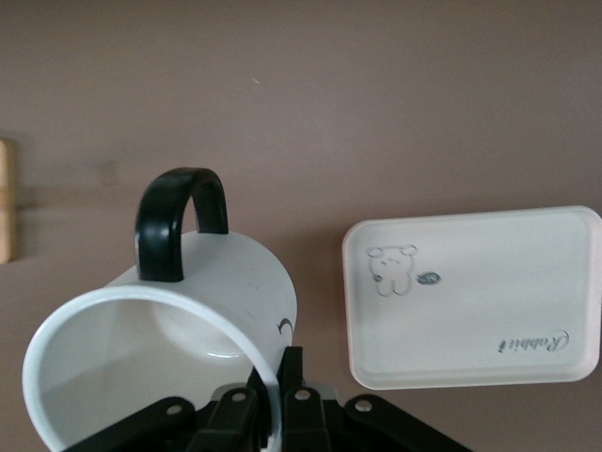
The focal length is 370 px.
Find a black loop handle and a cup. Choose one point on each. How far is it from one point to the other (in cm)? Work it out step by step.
Black loop handle: pixel (167, 193), depth ≈ 12.4 cm
Cup: pixel (147, 338), depth ≈ 18.1 cm
Difference across the image ≈ 7.4 cm
Depth difference = 18.1 - 12.4 = 5.7 cm
Straight-line distance = √(difference across the image² + depth difference²) = √(7.4² + 5.7²) = 9.3 cm
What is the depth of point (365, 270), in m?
0.45
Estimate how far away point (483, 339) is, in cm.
45.8
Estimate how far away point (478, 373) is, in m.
0.46
